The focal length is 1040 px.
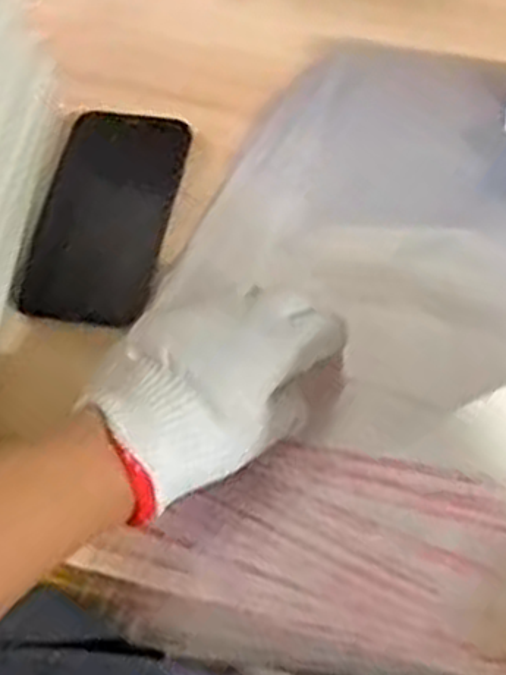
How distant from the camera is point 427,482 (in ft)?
1.793

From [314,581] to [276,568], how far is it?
0.020m

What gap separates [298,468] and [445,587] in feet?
0.316

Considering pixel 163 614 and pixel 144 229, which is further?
pixel 144 229

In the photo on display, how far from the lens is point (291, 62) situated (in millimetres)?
705

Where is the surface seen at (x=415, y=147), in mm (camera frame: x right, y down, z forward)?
(103, -121, 650)

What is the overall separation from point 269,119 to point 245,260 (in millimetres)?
111

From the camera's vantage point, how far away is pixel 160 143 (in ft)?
2.206

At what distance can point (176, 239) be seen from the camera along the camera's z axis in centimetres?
62.9

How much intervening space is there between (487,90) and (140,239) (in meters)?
0.250

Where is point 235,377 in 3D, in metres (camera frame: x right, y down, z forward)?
(-0.008, 0.019, 0.504)

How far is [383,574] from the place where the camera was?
53.1 centimetres

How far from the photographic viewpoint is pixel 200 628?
53.3 centimetres

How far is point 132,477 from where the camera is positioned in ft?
1.571

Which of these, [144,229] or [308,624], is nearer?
[308,624]

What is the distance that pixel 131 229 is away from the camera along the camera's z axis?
667mm

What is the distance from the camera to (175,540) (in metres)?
0.548

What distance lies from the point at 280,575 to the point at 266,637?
2.9cm

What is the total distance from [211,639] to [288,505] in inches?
2.91

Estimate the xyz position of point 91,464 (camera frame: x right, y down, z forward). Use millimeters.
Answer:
(-69, 54, 467)
